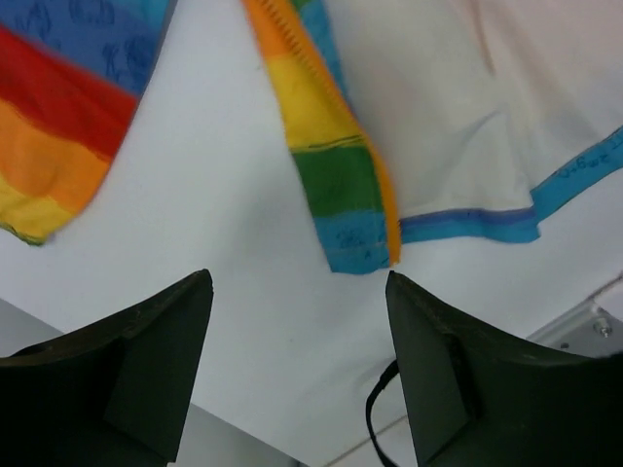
forward gap from the gripper tips along the tool axis to the orange zipper ... 134 mm
